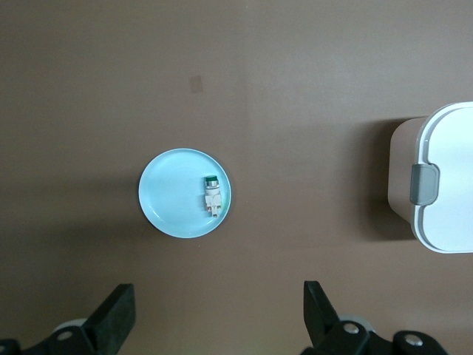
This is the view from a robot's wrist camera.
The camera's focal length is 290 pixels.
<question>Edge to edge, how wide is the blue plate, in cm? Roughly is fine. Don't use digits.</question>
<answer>Nineteen centimetres.</answer>
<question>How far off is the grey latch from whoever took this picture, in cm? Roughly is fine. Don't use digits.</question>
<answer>Forty-three centimetres.</answer>
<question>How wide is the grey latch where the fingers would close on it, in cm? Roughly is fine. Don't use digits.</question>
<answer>Four centimetres.</answer>
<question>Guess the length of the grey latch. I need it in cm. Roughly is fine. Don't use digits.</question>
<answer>Six centimetres.</answer>
